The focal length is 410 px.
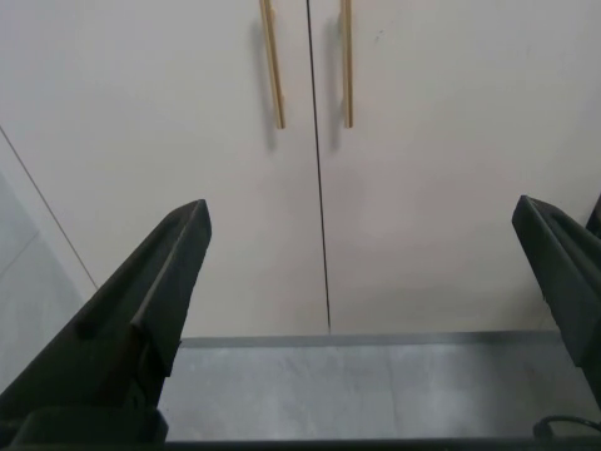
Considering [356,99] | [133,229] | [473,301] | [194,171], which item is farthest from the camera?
[473,301]

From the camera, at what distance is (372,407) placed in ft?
2.628

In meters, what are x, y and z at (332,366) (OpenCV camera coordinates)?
(0.069, 0.300, 0.867)

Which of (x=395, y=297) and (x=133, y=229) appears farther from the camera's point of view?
(x=395, y=297)

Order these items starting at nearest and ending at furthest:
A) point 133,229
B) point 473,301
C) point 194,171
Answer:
1. point 194,171
2. point 133,229
3. point 473,301

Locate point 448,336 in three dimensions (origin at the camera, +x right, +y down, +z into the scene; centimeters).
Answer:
(32.4, 24.1, 86.4)

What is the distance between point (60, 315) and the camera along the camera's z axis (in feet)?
2.324

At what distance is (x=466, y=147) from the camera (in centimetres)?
53.3

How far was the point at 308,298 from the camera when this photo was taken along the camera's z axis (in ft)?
2.477

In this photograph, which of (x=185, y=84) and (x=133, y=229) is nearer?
(x=185, y=84)

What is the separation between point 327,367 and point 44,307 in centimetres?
52.9

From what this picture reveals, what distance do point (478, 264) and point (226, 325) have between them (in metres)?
0.486

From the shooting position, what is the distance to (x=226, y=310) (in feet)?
2.567

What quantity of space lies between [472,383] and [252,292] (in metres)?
0.491

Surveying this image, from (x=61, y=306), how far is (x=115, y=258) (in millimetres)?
127

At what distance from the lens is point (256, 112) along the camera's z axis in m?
0.518

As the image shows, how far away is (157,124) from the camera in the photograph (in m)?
0.536

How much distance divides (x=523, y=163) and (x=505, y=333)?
0.482 m

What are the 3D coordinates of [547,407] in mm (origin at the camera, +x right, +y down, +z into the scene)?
(492, 363, 765)

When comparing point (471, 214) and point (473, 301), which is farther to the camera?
point (473, 301)

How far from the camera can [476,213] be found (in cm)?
60.4

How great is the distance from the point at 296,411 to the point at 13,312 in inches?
20.12

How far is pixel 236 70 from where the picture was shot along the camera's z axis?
485 millimetres
